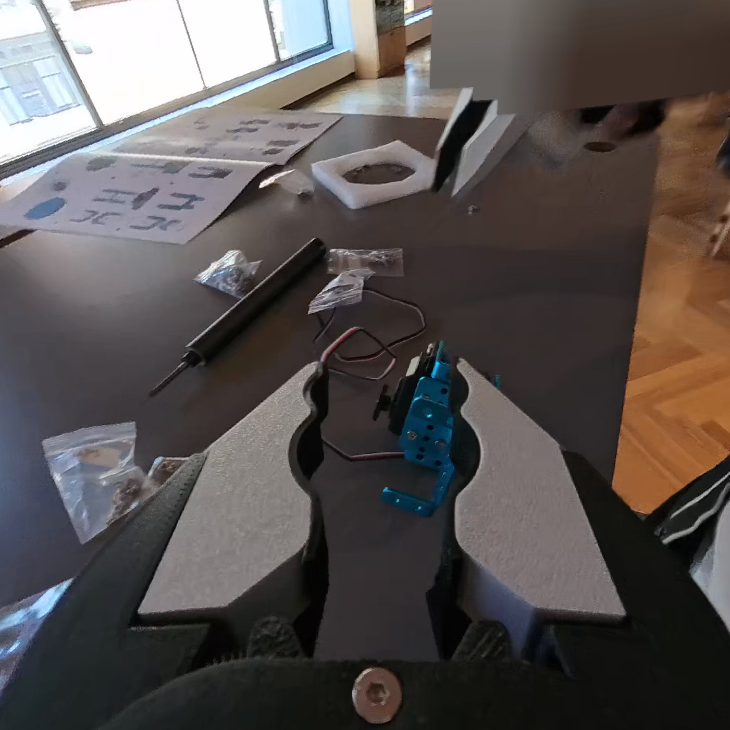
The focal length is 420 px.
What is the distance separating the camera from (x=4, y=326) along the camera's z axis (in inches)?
13.84

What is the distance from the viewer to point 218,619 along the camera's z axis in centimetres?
6.1

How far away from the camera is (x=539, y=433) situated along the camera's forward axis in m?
0.10

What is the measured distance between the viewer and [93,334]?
330 millimetres

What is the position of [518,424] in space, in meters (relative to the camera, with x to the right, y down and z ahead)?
(0.038, 0.015, 0.098)

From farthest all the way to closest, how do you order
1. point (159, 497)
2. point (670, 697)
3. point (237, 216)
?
point (237, 216)
point (159, 497)
point (670, 697)

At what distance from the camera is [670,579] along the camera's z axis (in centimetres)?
6.1

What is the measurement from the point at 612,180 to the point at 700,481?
1.072 ft

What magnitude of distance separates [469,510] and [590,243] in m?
0.35

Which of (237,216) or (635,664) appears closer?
(635,664)

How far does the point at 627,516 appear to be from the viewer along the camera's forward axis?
0.07 meters

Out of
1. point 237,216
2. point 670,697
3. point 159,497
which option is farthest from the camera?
point 237,216

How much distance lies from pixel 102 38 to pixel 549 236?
4450mm

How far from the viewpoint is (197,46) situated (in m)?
4.22

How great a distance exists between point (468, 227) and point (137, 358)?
0.29 m

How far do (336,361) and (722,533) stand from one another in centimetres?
22.6

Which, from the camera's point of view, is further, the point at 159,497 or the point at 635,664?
the point at 159,497

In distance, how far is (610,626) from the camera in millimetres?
56

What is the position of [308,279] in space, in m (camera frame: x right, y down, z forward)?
(-0.045, -0.068, 0.355)

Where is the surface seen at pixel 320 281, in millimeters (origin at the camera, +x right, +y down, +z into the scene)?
(-34, -66, 351)

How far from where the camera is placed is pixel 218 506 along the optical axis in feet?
0.26

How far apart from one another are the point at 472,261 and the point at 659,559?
0.31 metres
